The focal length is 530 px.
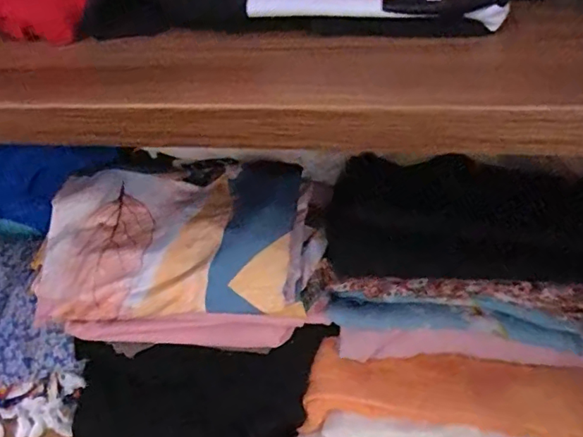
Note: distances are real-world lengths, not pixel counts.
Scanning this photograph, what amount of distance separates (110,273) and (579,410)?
0.379m

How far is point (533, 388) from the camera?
42.8cm

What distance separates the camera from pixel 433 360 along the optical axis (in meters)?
0.447

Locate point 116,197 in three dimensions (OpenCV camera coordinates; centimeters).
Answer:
(-16.2, -2.0, 47.9)

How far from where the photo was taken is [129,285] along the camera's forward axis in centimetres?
41.7

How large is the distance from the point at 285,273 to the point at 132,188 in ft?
0.598

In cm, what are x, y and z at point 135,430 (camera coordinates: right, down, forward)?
(-15.7, 21.3, 52.2)

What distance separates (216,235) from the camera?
41.8 centimetres

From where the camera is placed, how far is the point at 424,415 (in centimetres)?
42.0

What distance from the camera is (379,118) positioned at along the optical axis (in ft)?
0.586

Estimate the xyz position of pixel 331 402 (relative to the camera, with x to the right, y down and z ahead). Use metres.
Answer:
(0.032, 0.150, 0.432)

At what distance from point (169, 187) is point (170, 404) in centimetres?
22.0

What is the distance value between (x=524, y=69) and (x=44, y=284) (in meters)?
0.401

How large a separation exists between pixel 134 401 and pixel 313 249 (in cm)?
25.3

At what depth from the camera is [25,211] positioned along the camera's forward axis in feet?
1.902

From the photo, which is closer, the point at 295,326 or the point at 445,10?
the point at 445,10

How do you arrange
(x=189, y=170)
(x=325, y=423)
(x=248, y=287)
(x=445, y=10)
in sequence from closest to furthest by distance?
1. (x=445, y=10)
2. (x=248, y=287)
3. (x=325, y=423)
4. (x=189, y=170)

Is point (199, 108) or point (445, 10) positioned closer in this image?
point (199, 108)

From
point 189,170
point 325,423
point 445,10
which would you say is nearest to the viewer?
point 445,10

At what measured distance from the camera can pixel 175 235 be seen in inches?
16.92

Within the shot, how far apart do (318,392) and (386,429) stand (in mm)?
61

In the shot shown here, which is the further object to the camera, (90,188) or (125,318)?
(90,188)

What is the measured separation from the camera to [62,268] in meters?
0.445
